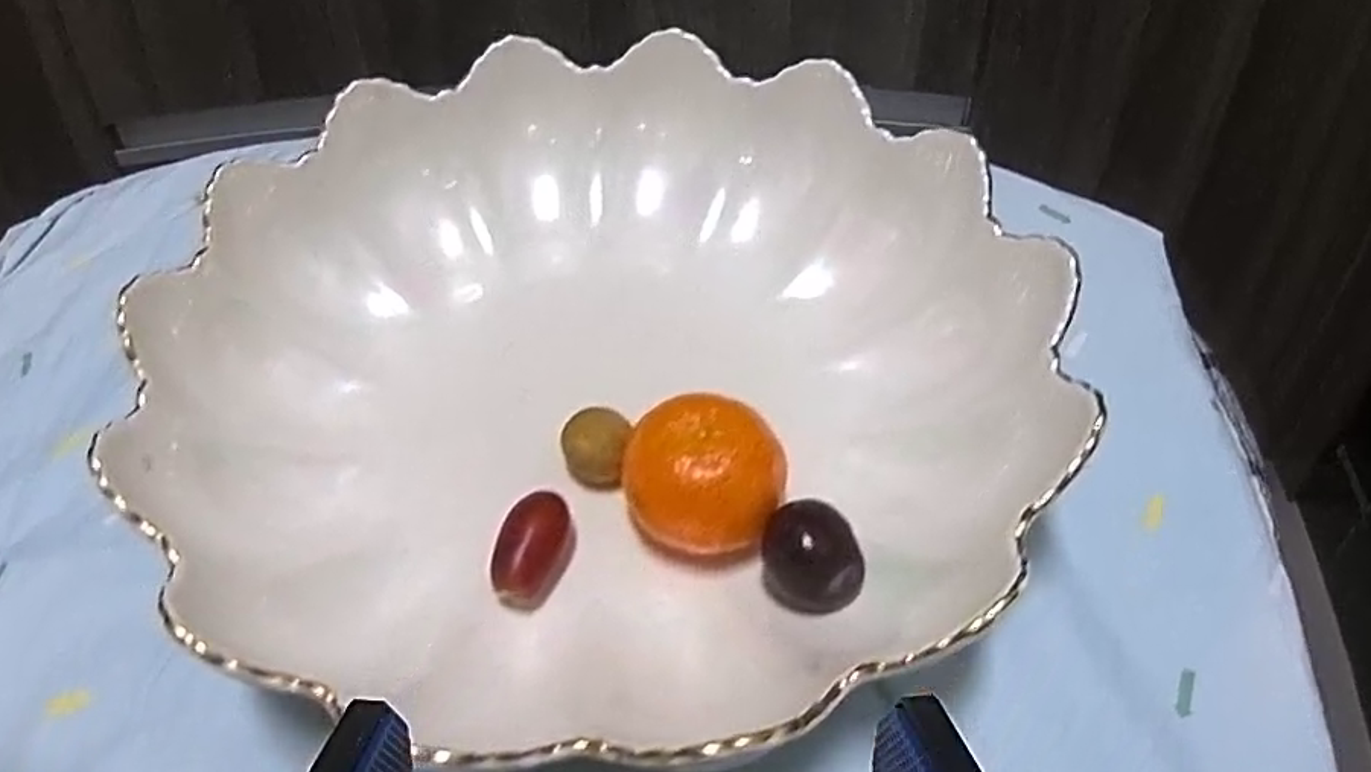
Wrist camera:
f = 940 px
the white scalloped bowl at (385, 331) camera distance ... 32.8cm
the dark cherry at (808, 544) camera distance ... 24.3cm
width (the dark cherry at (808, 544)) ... 2.7cm
